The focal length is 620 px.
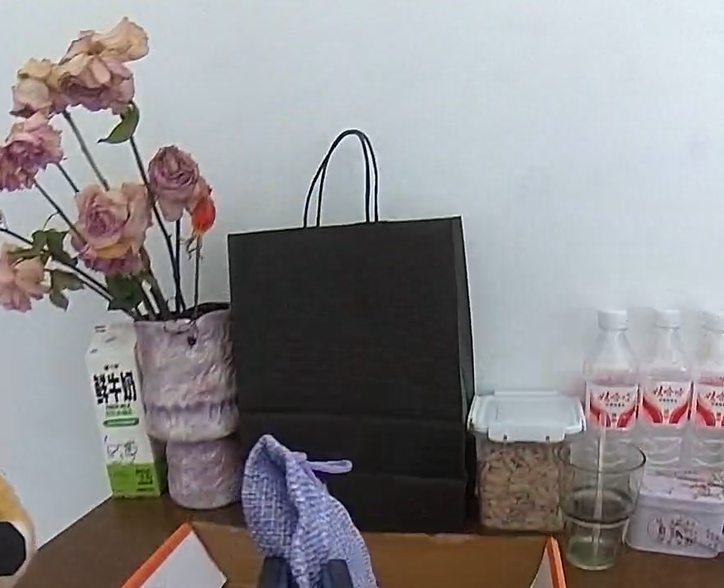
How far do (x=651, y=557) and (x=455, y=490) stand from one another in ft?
0.724

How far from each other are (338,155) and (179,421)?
36.4 cm

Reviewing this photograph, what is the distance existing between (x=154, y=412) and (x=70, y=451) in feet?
1.071

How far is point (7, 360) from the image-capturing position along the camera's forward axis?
918mm

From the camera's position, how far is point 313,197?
73.5 centimetres

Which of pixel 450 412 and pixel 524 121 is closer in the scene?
pixel 450 412

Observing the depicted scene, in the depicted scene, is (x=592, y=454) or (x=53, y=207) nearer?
(x=592, y=454)

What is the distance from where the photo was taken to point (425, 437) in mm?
615

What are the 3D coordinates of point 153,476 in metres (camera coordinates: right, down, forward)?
(-0.275, 0.235, 0.751)

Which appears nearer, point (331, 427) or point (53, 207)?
point (331, 427)

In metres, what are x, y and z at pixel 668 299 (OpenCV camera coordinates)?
(0.346, -0.009, 0.636)

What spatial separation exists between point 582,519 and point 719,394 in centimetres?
21.6

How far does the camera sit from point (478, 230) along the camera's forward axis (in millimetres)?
689

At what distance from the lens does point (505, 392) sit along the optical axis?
70.2cm

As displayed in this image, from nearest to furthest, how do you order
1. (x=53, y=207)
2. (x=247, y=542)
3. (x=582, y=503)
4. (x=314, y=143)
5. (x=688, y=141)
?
(x=247, y=542) < (x=582, y=503) < (x=688, y=141) < (x=314, y=143) < (x=53, y=207)

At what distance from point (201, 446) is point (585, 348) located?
467mm

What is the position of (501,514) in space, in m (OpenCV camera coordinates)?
(0.151, 0.227, 0.608)

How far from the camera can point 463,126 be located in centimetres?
67.9

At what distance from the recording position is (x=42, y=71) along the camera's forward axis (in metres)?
0.561

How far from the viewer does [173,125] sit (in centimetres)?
77.6

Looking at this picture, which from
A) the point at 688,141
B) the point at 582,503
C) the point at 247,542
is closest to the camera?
the point at 247,542

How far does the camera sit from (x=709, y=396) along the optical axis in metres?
0.587

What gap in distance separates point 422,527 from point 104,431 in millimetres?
431
